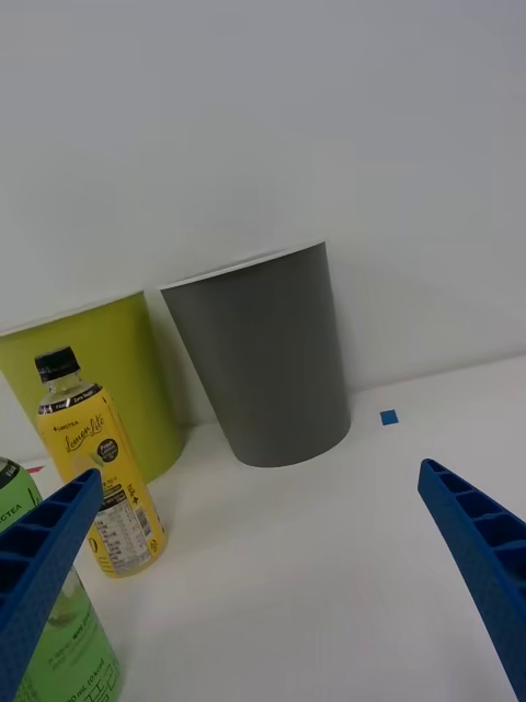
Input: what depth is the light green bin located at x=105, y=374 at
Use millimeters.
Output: Somewhere near 486mm.
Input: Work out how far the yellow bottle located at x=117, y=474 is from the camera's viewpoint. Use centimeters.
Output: Roughly 36.4cm from the viewpoint.
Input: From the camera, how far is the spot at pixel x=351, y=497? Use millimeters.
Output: Somewhere near 403mm.
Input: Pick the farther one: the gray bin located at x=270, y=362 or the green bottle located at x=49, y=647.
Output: The gray bin is farther.
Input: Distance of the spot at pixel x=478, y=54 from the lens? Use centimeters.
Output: It's about 50.0cm away.
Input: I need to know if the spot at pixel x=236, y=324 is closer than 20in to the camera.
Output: Yes.
